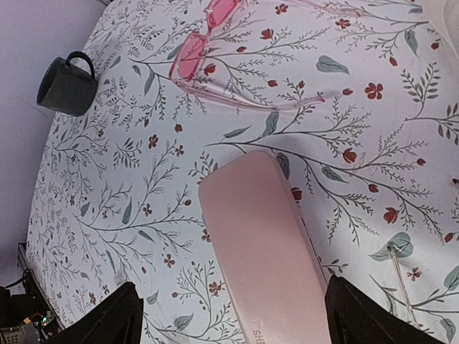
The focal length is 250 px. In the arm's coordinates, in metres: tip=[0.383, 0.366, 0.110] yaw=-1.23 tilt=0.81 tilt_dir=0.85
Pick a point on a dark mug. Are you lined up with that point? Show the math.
Dark mug: at (67, 89)
Spot straight below the gripper: (282, 269)
Error right in the image ≈ -0.314 m
Error up in the image ≈ 0.240 m
Image right, in the arm's axes = (cos(yaw), sin(yaw)) = (cos(-1.23), sin(-1.23)) = (0.334, -0.942)
Image up, in the arm's axes = (-sin(yaw), cos(yaw)) = (0.942, 0.334)
Move = error right × image right + error up × image up = -0.314 × (0.334, -0.942) + 0.240 × (0.942, 0.334) = (0.121, 0.376) m
Goal = tip + move = (0.383, 0.366) + (0.121, 0.376) = (0.504, 0.742) m
Length of the move = √(0.121² + 0.376²) = 0.395 m
Lined up (within 0.02 m)? 0.395 ≥ 0.02, so no
